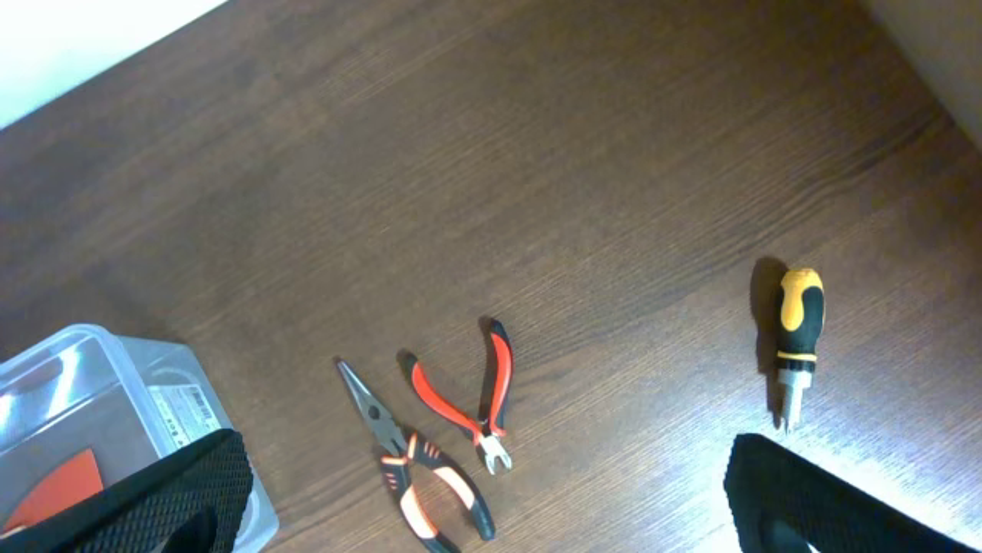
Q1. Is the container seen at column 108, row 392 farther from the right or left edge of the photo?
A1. Right

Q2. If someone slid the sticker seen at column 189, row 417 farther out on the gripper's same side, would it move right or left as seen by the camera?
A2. Left

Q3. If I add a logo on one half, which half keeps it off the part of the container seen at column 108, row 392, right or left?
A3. Right

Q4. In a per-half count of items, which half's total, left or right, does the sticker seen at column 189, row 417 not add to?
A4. Right

